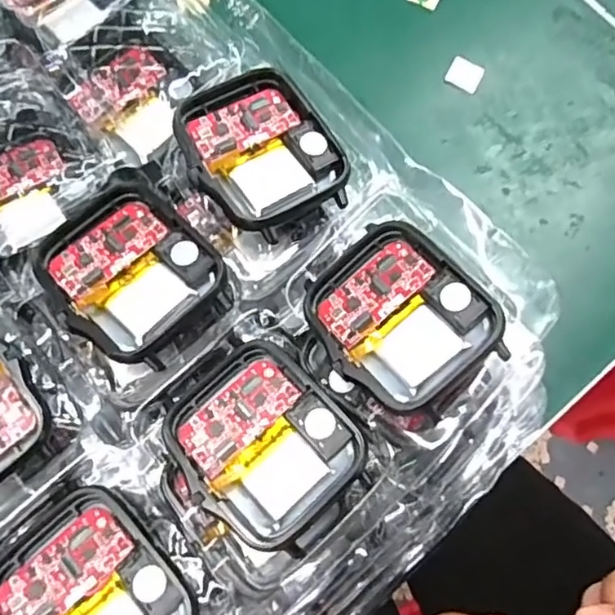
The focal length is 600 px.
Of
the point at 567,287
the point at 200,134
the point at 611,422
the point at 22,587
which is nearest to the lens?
the point at 22,587

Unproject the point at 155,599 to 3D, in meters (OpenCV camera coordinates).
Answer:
(-0.034, 0.065, 0.134)

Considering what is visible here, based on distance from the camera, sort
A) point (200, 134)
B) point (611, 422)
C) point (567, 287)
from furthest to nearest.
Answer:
1. point (611, 422)
2. point (567, 287)
3. point (200, 134)

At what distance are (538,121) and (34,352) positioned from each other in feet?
0.802

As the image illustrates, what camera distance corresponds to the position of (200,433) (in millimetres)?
149

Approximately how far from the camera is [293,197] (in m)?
0.163

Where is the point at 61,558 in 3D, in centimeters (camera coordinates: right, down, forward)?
(-5.7, 5.8, 13.9)

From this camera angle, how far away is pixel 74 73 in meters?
0.183

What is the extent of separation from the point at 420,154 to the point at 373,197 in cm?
12.5

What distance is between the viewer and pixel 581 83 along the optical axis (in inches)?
11.68

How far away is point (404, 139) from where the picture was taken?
0.929ft

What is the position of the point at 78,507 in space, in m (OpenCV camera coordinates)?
(-0.055, 0.048, 0.145)

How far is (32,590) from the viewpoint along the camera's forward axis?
0.447 ft

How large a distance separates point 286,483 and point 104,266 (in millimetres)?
72

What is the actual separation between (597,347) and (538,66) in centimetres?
14.4

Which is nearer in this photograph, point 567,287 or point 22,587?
point 22,587

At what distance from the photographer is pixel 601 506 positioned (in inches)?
37.35

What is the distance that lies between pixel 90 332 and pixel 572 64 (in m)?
0.272

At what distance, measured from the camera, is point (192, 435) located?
149 millimetres

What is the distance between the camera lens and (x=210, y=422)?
15.0 cm

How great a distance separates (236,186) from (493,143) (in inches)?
6.49

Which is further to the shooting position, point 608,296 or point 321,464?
point 608,296

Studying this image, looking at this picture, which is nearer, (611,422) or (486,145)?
(486,145)
